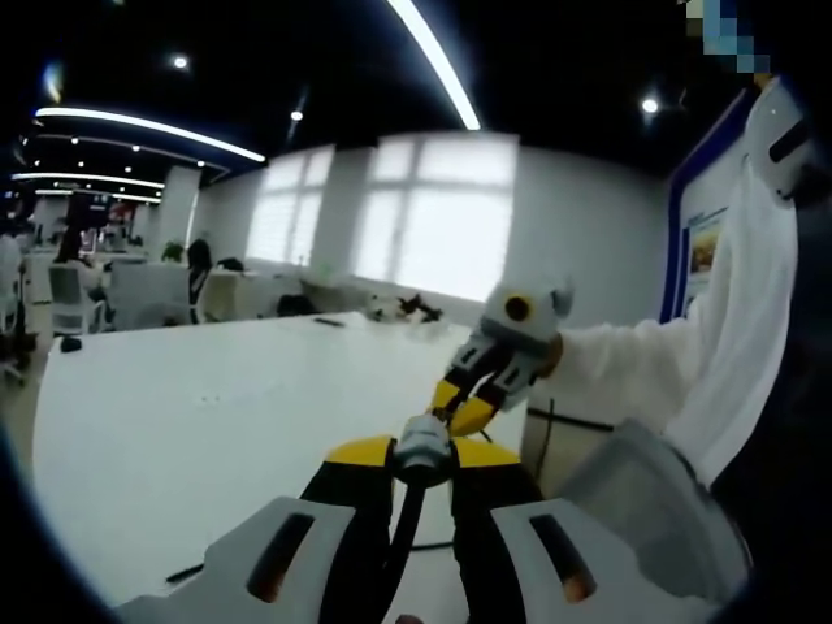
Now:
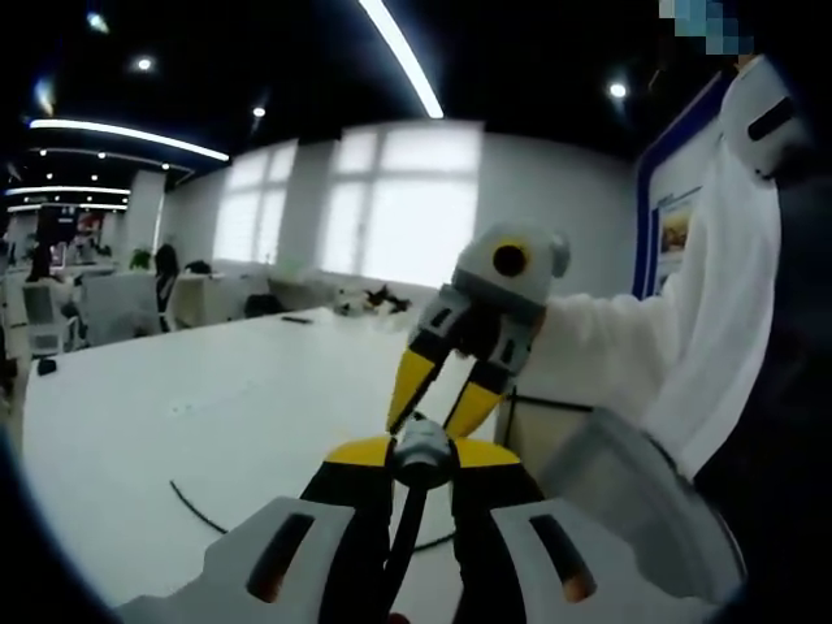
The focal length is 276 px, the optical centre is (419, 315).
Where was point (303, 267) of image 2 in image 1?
[337, 271]
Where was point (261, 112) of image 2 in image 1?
[299, 116]
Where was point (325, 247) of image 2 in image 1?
[359, 253]
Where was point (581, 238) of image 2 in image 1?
[613, 255]
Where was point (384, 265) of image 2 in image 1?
[418, 274]
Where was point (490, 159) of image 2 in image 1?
[526, 172]
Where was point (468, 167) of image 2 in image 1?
[504, 180]
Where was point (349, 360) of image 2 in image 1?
[379, 365]
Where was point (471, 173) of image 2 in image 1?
[506, 186]
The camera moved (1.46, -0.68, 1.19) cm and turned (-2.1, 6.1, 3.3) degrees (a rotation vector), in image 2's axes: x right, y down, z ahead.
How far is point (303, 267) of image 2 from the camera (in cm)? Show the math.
In image 1: (337, 271)
Lens distortion: too large to triangulate
Depth by eye ≈ 270.1 cm
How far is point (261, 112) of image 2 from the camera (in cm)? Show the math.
In image 1: (299, 116)
Lens distortion: too large to triangulate
Depth by eye ≈ 171.3 cm
